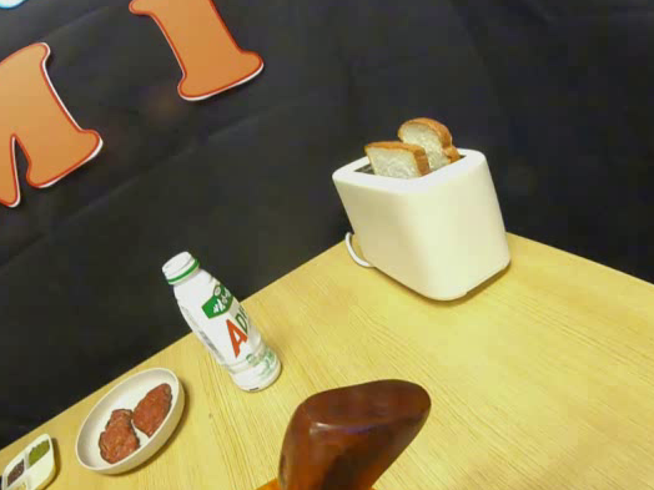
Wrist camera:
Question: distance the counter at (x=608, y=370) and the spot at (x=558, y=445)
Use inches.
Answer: approximately 3.6 inches

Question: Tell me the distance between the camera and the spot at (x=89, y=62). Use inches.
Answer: approximately 21.6 inches

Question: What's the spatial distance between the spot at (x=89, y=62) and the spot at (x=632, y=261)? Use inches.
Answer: approximately 45.1 inches

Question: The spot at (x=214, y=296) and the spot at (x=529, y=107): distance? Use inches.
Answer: approximately 29.5 inches

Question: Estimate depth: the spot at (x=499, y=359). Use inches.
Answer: approximately 13.3 inches

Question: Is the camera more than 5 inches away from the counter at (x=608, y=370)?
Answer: yes

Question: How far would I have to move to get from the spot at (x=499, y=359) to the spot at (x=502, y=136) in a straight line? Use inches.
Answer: approximately 27.9 inches

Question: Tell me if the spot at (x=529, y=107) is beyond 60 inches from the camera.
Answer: no

